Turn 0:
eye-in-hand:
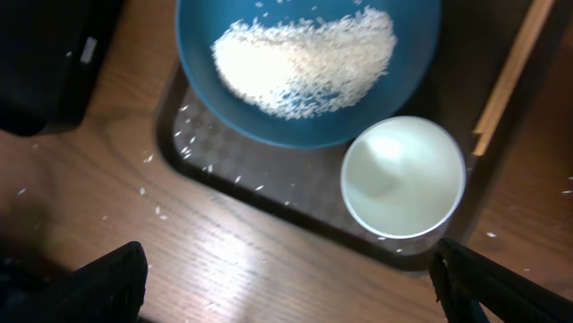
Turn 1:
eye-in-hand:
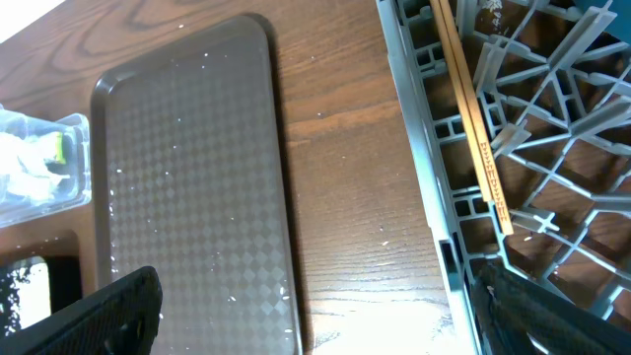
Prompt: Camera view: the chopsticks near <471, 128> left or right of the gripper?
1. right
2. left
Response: 1.

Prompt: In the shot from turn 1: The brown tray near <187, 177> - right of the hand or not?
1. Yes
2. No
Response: 2.

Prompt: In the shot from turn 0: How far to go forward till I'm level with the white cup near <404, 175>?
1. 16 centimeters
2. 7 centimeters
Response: 1.

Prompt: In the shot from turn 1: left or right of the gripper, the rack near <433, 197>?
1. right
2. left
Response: 1.

